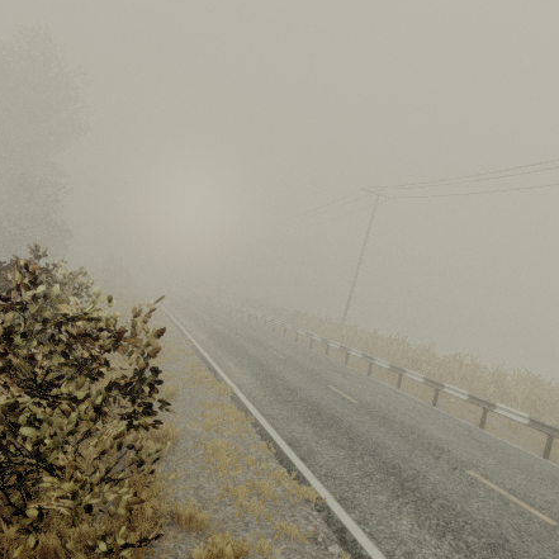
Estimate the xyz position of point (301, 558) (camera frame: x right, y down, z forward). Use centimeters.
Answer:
(26, 347, 477)

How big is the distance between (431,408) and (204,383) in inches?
303

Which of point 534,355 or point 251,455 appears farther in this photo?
point 534,355

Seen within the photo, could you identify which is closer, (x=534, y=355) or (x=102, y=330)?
(x=102, y=330)

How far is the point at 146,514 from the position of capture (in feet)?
14.2

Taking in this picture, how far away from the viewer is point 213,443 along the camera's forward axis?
7.32 m

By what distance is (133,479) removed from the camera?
4463 mm

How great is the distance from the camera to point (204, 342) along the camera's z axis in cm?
1816

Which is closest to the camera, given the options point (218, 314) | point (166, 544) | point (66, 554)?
point (66, 554)

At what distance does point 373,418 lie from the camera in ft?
35.3

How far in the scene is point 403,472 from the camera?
760 centimetres

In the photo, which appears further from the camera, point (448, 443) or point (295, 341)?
point (295, 341)

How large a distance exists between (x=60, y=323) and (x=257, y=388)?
29.4 ft

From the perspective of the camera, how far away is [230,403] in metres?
10.3

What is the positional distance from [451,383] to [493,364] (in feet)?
108

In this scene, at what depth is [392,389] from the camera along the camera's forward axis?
15.8 meters

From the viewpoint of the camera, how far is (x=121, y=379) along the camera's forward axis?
4245mm

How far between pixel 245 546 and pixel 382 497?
299 cm

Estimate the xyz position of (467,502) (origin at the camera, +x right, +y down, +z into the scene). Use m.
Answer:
(3.10, 3.76, 6.83)

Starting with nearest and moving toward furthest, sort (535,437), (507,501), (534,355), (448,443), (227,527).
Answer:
(227,527), (507,501), (448,443), (535,437), (534,355)
